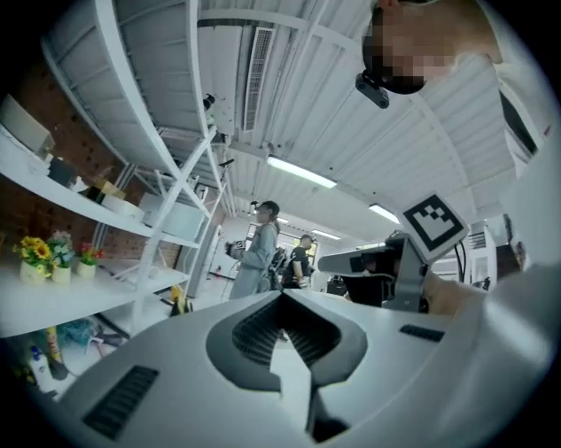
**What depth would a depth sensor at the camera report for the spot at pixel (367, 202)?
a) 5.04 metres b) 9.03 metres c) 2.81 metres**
c

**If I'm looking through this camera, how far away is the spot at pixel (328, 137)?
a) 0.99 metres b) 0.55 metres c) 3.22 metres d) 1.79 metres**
d

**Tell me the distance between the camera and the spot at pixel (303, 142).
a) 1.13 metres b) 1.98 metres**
b

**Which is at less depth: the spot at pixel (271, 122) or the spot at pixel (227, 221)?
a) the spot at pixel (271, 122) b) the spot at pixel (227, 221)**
a

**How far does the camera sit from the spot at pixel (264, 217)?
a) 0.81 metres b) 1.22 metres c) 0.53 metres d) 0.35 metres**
b

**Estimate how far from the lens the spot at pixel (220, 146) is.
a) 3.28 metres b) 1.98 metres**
b

